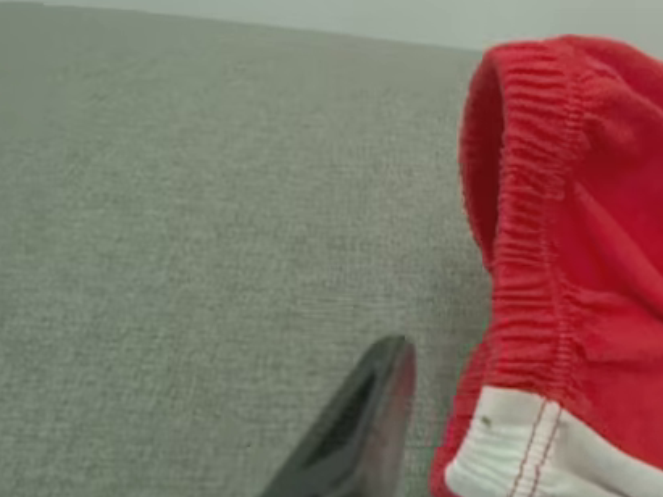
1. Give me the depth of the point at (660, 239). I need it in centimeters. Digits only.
16.9
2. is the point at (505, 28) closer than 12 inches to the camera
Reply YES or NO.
NO
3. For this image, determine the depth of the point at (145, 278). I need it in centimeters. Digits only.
24.0
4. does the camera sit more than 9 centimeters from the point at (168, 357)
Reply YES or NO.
YES
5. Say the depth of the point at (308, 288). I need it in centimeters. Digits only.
23.4
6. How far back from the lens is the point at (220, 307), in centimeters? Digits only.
22.9
